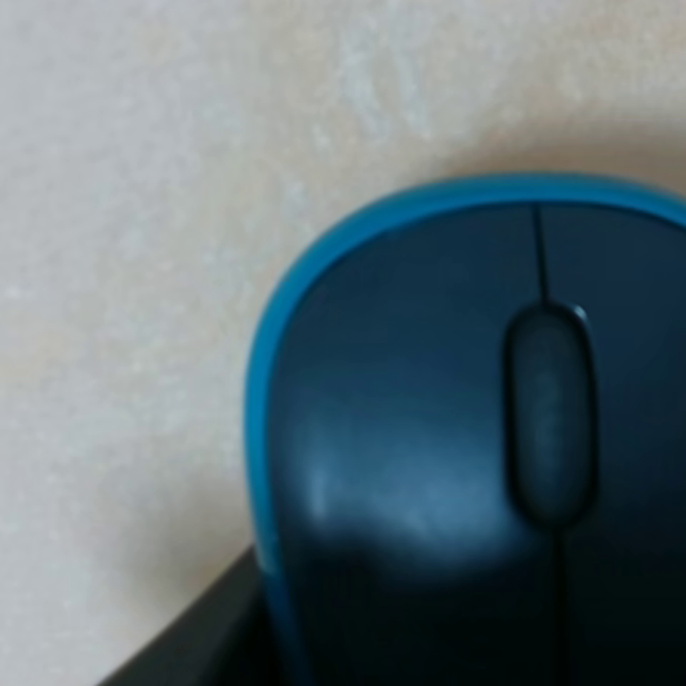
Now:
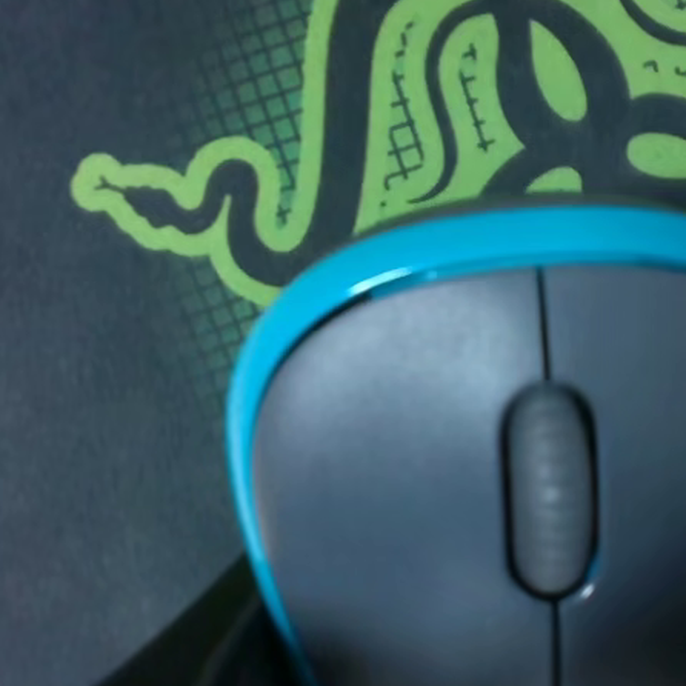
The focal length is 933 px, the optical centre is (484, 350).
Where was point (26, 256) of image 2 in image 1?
out of view
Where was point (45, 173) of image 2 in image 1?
out of view
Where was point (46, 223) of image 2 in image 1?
out of view
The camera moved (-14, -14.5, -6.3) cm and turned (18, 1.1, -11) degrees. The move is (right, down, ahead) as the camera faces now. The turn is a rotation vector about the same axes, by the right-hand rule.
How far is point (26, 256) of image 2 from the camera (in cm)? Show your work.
In image 1: out of view, so can't triangulate
Depth by eye ≈ 16.5 cm
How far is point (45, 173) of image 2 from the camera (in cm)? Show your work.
In image 1: out of view, so can't triangulate
Depth by eye ≈ 16.3 cm
